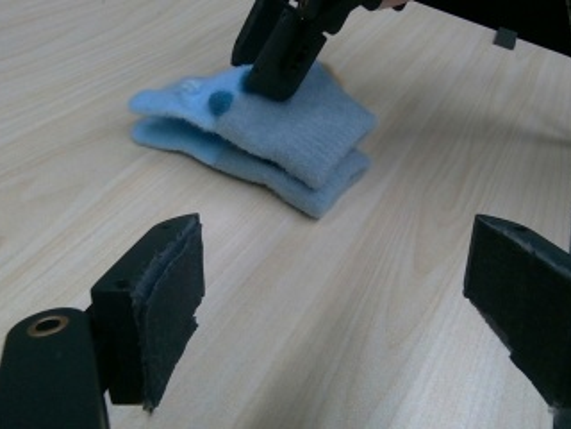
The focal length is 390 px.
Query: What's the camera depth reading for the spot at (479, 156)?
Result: 10.0 inches.
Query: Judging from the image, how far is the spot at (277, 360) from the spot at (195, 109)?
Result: 4.9 inches.
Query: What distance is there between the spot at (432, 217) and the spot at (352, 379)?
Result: 4.1 inches.
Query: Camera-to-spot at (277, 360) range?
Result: 6.0 inches.
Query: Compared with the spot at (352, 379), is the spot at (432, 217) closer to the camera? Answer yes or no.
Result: No.
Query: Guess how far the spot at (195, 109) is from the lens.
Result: 7.7 inches.
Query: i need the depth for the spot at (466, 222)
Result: 8.3 inches.
